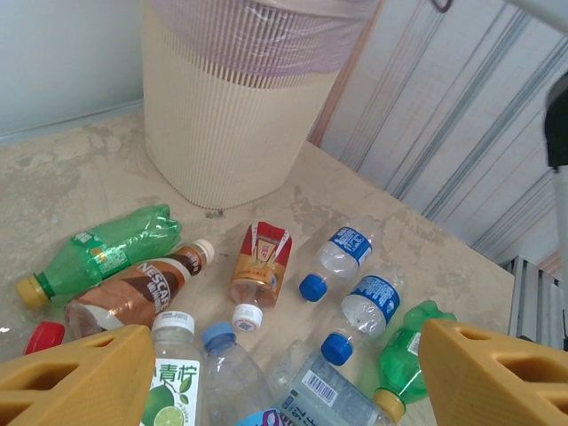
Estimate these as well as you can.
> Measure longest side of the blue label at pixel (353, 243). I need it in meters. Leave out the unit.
0.051
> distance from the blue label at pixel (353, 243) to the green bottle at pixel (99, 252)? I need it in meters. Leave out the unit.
0.300
